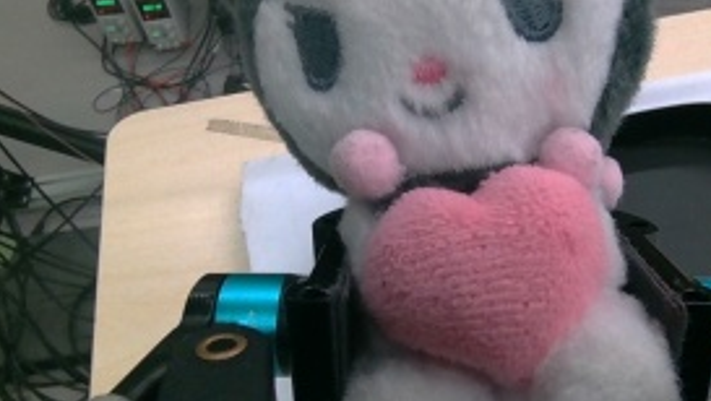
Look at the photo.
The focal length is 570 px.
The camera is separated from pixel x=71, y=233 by 108.8 centimeters.
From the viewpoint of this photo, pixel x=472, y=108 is 8.1 centimeters away.
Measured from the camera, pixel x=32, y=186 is 115.2 centimeters away.
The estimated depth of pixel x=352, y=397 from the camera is 8.0 centimeters.
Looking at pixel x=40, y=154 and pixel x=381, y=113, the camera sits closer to pixel x=381, y=113.
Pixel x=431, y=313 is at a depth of 7.3 centimeters.
